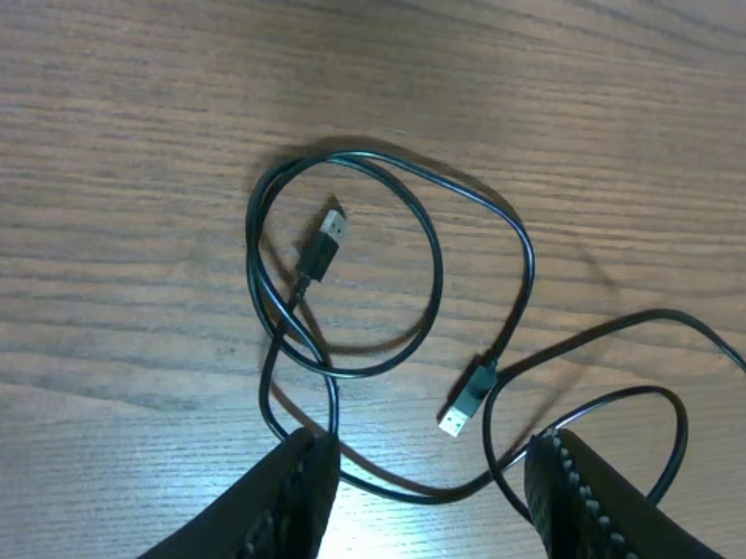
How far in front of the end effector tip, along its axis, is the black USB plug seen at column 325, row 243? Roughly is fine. 6 in
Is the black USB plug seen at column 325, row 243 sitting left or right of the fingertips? left
